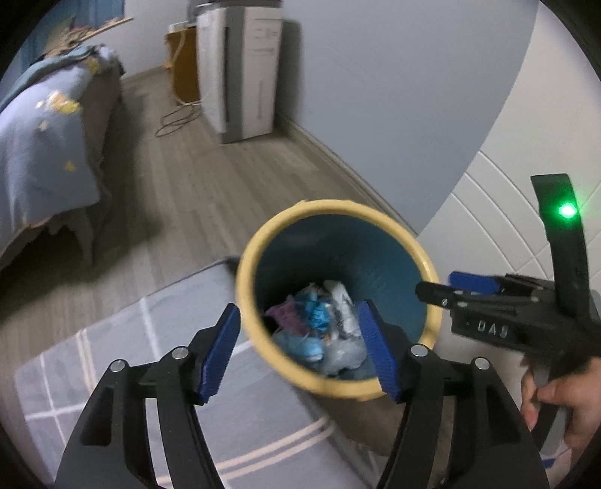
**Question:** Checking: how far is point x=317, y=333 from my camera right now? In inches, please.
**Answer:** 15.0 in

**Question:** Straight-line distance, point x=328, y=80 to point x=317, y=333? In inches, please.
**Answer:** 27.9 in

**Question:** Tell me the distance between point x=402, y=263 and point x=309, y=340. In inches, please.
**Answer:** 7.2 in

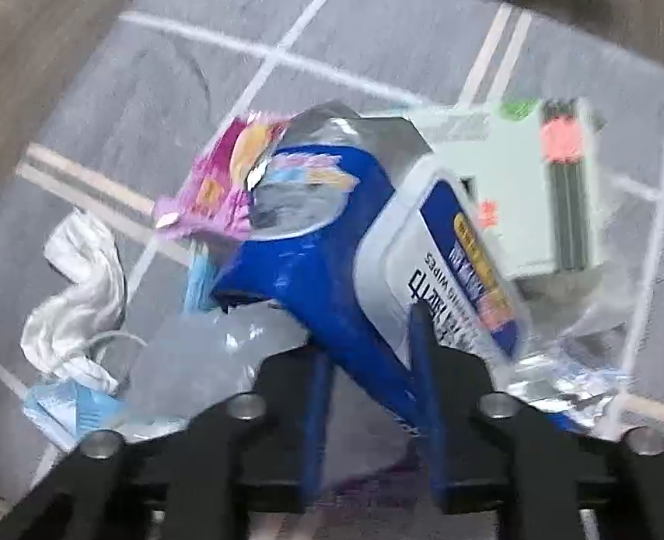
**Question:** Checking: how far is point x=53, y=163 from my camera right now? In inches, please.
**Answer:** 10.3 in

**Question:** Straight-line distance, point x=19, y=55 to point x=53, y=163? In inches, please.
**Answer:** 21.9 in

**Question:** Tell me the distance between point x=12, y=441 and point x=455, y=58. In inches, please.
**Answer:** 13.4 in

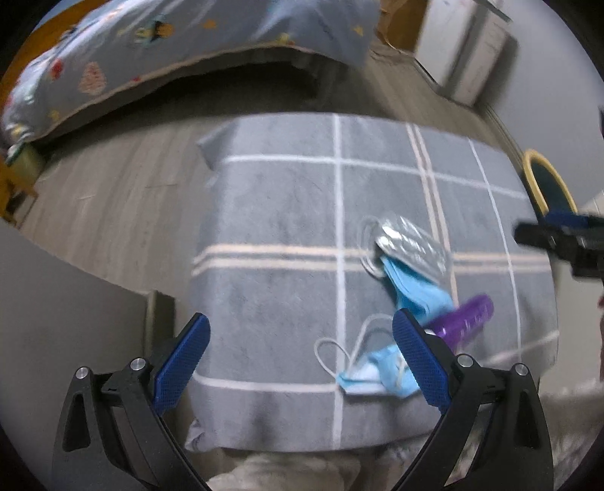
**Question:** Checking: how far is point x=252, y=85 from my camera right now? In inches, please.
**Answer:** 27.6 in

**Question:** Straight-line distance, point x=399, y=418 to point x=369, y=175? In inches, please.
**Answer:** 10.5 in

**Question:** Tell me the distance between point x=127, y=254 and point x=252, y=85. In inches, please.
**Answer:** 28.2 in

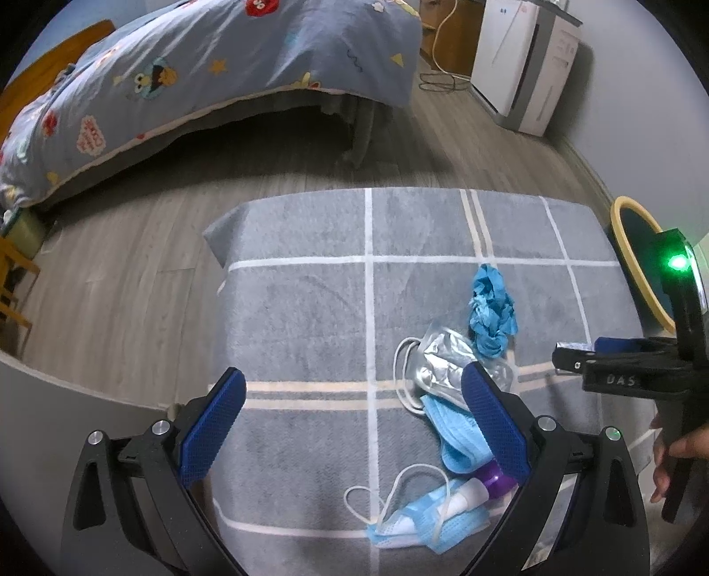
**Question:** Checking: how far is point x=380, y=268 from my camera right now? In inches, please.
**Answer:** 10.1 in

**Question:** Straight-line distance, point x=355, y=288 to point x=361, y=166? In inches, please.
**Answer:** 20.5 in

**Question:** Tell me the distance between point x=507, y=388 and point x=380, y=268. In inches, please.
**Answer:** 6.3 in

